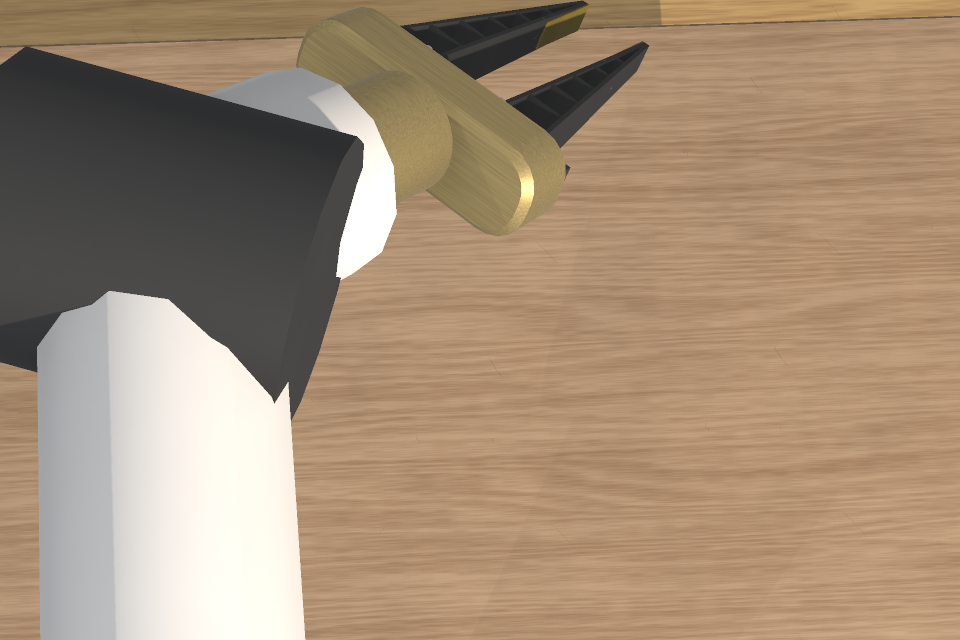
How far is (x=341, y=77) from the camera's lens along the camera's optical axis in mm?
596

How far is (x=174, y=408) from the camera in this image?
17.37 inches

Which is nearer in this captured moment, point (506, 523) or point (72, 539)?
point (72, 539)

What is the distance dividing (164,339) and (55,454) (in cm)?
4.2

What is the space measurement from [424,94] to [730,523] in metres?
0.476

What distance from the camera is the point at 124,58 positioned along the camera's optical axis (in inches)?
40.32

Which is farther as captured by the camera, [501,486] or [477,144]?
[501,486]

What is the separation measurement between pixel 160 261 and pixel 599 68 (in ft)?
0.835

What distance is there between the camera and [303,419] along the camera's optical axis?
979 mm

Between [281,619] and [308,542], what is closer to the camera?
[281,619]

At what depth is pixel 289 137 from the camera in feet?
1.544

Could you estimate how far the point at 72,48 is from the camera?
1024 mm

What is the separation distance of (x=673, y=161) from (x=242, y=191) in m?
0.599

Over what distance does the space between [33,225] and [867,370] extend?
0.648 m

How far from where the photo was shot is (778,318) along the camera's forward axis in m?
1.002

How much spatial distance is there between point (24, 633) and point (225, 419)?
1.818 feet

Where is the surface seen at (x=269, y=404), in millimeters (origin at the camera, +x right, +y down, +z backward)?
(-57, 23, -461)

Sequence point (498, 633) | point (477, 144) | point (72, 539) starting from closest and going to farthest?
point (72, 539) < point (477, 144) < point (498, 633)

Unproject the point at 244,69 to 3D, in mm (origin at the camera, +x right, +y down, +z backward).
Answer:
(-141, -150, -1025)

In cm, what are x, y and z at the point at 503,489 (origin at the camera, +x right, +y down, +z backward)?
(1.3, 9.7, -97.4)

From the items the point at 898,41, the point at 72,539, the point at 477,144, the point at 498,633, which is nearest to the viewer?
the point at 72,539

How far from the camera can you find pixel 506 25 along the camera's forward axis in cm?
66.5

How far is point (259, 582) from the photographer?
43.7 centimetres
